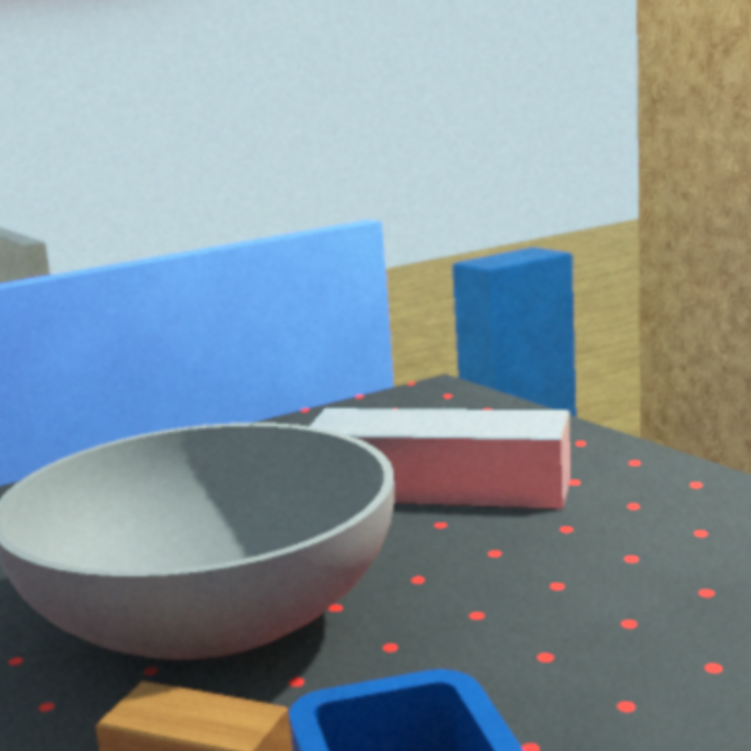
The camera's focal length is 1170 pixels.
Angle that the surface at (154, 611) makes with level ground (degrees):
76
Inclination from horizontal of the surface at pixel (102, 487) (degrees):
72
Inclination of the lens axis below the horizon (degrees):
16
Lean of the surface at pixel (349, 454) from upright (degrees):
6
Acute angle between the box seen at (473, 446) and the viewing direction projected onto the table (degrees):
75
